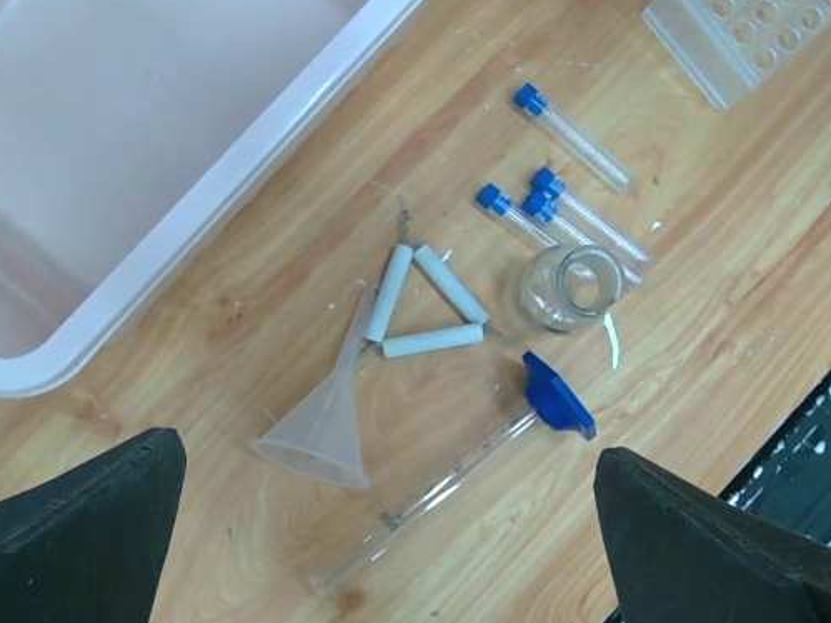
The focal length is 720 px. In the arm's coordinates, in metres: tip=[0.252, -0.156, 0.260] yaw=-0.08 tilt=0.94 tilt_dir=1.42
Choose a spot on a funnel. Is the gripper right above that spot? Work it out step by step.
Funnel: at (310, 445)
Going straight down, the gripper lands at: (349, 426)
Gap right in the image ≈ -0.019 m
Gap up in the image ≈ -0.011 m
Image right, in the arm's axes = (cos(yaw), sin(yaw)) = (cos(-0.08), sin(-0.08)) = (0.997, -0.080)
Image up, in the arm's axes = (-sin(yaw), cos(yaw)) = (0.080, 0.997)
Move = gap right × image right + gap up × image up = -0.019 × (0.997, -0.080) + (-0.011) × (0.080, 0.997) = (-0.020, -0.009) m
Goal = tip + move = (0.252, -0.156) + (-0.020, -0.009) = (0.232, -0.165) m
Distance to move = √((-0.020)² + (-0.009)²) = 0.022 m
Lined up (within 0.02 m)? 0.022 ≥ 0.02, so no
